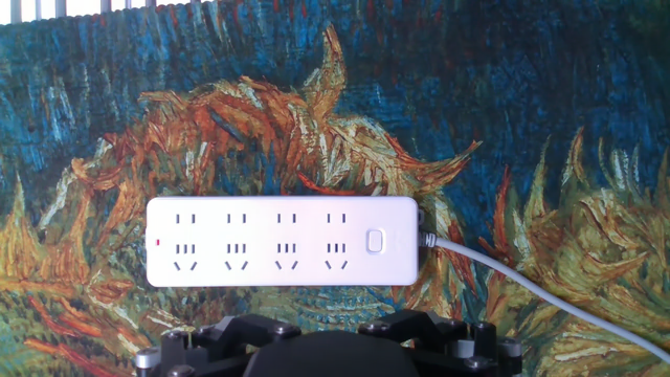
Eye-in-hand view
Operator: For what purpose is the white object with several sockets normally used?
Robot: Supplying electricity to several devices
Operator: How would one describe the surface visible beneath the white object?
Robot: A painting-like surface with blue, orange and yellow brushstrokes
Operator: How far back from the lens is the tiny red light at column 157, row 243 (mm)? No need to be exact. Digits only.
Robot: 397
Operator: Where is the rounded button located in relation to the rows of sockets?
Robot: The rounded button is to the right of the rows of sockets, on the same white casing.
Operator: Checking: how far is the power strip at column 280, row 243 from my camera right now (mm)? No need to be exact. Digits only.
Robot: 397
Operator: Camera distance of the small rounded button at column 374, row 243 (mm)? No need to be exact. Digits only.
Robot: 400
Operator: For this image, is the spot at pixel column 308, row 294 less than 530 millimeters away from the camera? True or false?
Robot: True.
